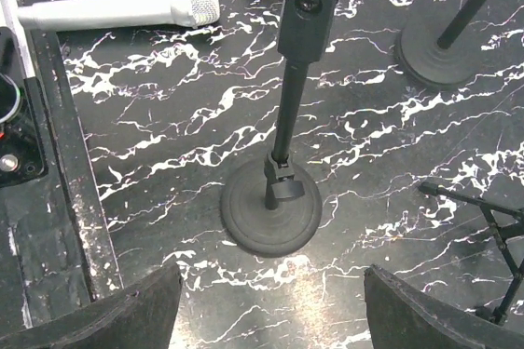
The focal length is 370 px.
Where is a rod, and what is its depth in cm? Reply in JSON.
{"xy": [455, 27], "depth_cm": 42.3}
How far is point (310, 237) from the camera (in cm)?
41.8
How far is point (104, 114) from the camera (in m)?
0.43
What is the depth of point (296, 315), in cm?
40.0
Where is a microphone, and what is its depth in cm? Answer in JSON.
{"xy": [89, 13], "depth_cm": 42.1}
